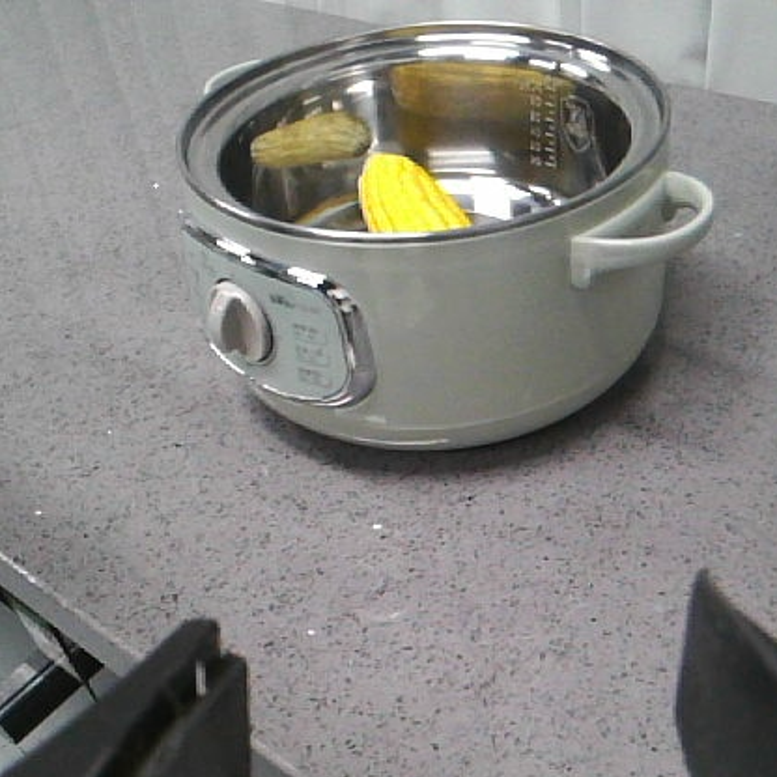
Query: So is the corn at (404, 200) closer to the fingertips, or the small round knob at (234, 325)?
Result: The small round knob
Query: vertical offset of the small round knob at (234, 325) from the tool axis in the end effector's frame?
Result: Down by 32 mm
